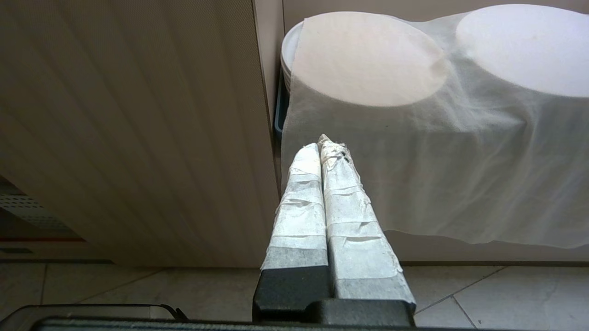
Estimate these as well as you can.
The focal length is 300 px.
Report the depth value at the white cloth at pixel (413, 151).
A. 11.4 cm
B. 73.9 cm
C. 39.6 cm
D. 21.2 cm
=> C
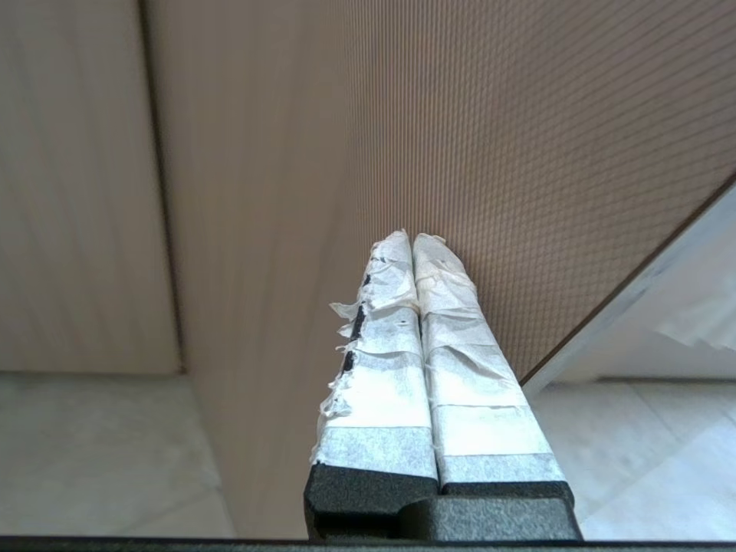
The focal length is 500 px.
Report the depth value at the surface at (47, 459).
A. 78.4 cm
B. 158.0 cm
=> A
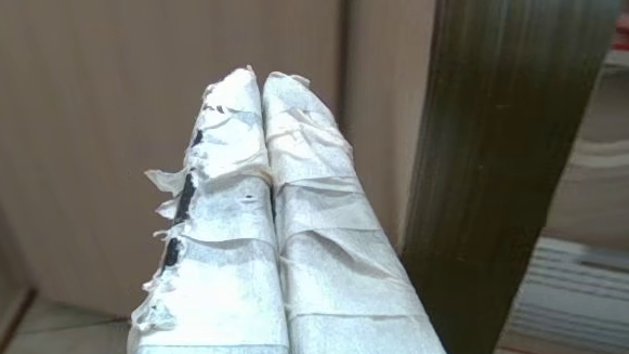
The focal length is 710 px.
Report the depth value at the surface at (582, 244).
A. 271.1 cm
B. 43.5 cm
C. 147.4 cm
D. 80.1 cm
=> D
